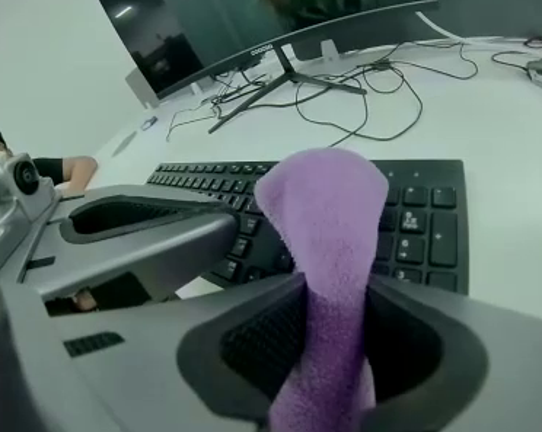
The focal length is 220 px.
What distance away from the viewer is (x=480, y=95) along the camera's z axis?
0.165 m

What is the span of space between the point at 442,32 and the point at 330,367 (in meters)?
0.503

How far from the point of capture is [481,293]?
9.4cm

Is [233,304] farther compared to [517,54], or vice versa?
[517,54]

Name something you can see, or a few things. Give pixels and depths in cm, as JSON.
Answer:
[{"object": "soft purple cloth", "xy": [322, 217], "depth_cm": 10.9}]

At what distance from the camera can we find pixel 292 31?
0.949ft

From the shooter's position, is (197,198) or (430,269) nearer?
(430,269)

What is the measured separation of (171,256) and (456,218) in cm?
15.3

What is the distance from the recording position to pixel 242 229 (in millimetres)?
193

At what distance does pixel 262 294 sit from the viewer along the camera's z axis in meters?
0.093

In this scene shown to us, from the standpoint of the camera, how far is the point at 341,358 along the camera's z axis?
0.100m

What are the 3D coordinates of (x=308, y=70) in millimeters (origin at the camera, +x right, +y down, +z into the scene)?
(77, -359, 465)

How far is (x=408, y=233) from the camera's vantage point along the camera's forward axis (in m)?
0.118

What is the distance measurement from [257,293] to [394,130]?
0.222m

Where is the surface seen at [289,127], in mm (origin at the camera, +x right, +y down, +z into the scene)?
(24, -136, 321)

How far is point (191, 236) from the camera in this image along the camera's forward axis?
104 mm

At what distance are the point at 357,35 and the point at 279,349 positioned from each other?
592mm
